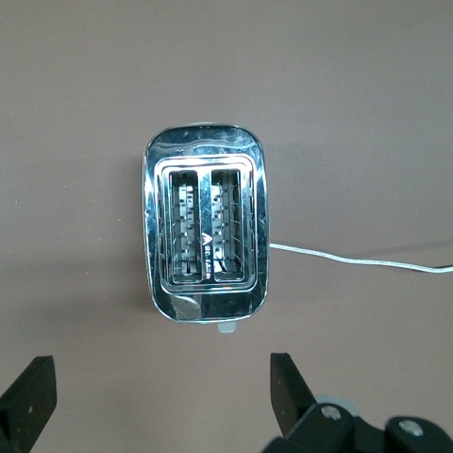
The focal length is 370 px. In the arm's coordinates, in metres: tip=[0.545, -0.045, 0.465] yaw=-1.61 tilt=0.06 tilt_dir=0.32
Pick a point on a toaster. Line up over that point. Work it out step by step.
Toaster: at (207, 237)
Going straight down, the gripper lands at: (181, 259)
Gap right in the image: about 0.032 m
Gap up in the image: about 0.029 m
Image right, in the arm's axes = (cos(yaw), sin(yaw)) = (cos(-1.61), sin(-1.61)) = (-0.039, -0.999)
Image up, in the arm's axes = (-sin(yaw), cos(yaw)) = (0.999, -0.039)
Move = gap right * image right + gap up * image up = 0.032 * (-0.039, -0.999) + 0.029 * (0.999, -0.039) = (0.028, -0.033) m
Target = tip + move = (0.545, -0.045) + (0.028, -0.033) = (0.573, -0.078) m
Distance to move = sqrt(0.028^2 + (-0.033)^2) = 0.043 m
Lined up before the move (within 0.02 m)? 0.043 >= 0.02, so no
